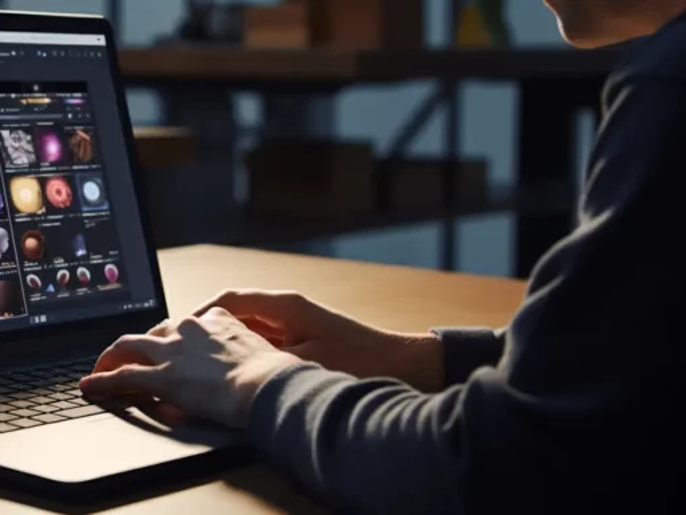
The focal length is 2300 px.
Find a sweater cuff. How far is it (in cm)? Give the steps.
Location: (278, 403)
Opposite edges: (249, 443), (306, 361)
Apparent size = √((306 − 249)² + (443 − 361)²) = 100 px
Actual size ≈ 7.3 cm
Depth = focal length × actual size / apparent size = 2300 × 7.3 / 100 = 167.9 cm
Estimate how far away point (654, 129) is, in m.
1.494
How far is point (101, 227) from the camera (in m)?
2.099
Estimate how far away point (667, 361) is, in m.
1.488
